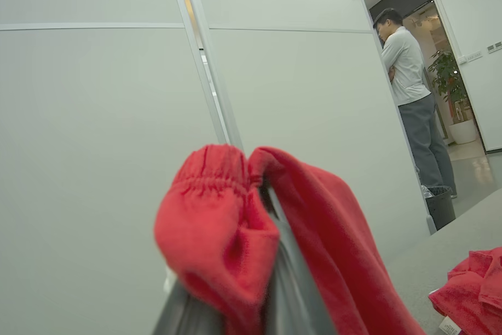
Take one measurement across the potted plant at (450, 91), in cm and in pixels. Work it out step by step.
True size ≈ 134.8 cm
Endpoints: (437, 52), (467, 142)
Size in pixels = √((467 - 437)² + (142 - 52)²) = 95 px
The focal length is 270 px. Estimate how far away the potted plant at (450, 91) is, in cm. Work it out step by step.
Distance = focal length · true size / size in pixels = 270 · 134.8 / 95 = 383.1 cm
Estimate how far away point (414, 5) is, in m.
3.489
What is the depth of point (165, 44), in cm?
84.3
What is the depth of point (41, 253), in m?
0.607
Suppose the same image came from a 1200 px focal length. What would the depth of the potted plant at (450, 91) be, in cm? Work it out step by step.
Distance = focal length · true size / size in pixels = 1200 · 134.8 / 95 = 1702.7 cm
